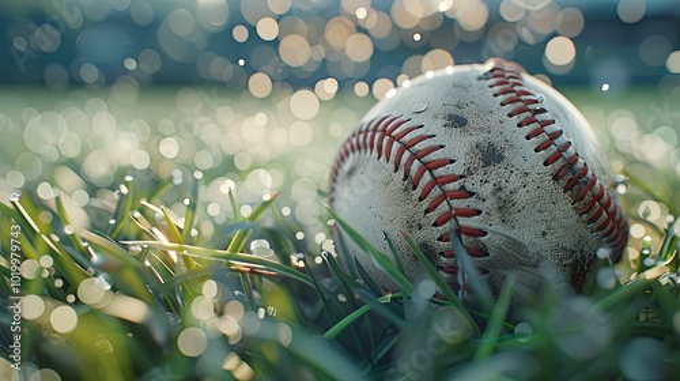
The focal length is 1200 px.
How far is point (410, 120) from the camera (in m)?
0.314
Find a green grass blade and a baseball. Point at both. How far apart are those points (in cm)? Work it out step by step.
Green grass blade: at (230, 259), depth ≈ 28.4 cm
Baseball: at (479, 181), depth ≈ 29.9 cm
Difference in the image plane ≈ 6.3 cm
Depth difference = 29.9 − 28.4 = 1.5 cm
Total distance = √(difference in the image plane² + depth difference²) = √(6.3² + 1.5²) = 6.5 cm
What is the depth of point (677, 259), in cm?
30.7
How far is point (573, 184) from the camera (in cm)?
30.1
